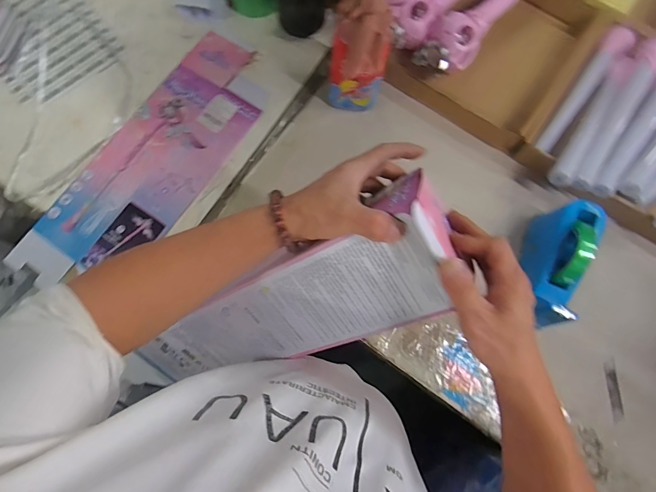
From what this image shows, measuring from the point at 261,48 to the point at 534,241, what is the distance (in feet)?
2.110

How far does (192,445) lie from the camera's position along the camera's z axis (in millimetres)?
228

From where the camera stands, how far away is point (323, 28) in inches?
29.31

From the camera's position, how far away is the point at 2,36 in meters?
0.732

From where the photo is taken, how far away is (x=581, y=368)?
620 mm

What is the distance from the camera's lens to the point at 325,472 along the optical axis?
0.851 ft

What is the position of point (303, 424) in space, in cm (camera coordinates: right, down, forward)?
(-2.0, 14.5, 29.4)

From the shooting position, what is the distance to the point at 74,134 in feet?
2.255

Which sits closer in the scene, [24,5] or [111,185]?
[111,185]

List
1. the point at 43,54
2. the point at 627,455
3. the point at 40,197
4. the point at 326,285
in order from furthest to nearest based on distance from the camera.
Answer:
the point at 43,54
the point at 40,197
the point at 627,455
the point at 326,285

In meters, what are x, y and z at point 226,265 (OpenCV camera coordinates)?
(-0.090, 0.017, 0.318)

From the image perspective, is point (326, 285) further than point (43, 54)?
No

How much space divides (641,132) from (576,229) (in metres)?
0.263

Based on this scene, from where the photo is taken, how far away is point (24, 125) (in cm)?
69.6

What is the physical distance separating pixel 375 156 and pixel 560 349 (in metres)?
0.580

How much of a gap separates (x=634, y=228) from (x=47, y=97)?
1155mm

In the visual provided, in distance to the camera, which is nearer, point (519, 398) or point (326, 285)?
point (519, 398)

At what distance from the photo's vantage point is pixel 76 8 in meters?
0.771

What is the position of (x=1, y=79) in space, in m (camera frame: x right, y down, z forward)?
(-0.650, -0.331, 0.720)

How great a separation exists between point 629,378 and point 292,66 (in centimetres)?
81.8

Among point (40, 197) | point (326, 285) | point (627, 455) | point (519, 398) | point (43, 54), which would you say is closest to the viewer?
point (519, 398)

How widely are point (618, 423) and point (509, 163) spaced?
1.555 feet

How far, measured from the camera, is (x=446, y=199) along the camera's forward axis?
77.0 centimetres
